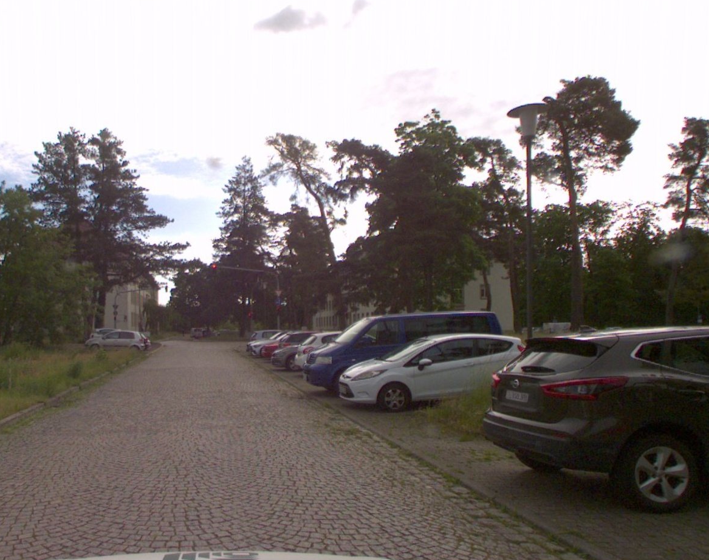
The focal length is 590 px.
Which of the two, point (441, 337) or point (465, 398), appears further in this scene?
point (441, 337)

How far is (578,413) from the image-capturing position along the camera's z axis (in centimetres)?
578

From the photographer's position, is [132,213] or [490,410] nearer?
[490,410]

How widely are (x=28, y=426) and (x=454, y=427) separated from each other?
7.04m

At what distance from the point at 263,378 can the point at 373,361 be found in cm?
727

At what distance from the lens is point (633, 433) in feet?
19.2

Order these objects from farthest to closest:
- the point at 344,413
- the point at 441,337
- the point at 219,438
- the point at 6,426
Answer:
the point at 441,337 > the point at 344,413 > the point at 6,426 > the point at 219,438

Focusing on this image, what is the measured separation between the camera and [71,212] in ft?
170

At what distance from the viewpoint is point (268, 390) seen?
48.7 feet

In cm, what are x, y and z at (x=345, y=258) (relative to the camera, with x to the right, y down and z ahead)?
(-99, -135, 3938)

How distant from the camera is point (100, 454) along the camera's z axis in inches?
261

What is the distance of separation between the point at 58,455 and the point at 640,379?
6.14 m

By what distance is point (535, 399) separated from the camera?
19.9 ft

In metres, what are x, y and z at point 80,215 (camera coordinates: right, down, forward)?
(-24.58, -5.87, 49.15)

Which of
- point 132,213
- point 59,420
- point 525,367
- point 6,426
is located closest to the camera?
point 525,367

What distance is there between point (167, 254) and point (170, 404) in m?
49.1

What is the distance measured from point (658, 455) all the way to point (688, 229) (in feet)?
239

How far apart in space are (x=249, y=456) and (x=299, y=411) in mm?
4599

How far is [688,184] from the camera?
72.4 meters

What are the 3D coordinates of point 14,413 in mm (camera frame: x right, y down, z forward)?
(-6254, 2401, 9590)

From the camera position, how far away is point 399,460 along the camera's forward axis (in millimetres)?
7540

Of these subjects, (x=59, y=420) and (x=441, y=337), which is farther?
(x=441, y=337)

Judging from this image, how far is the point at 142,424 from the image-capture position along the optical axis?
8.99 meters
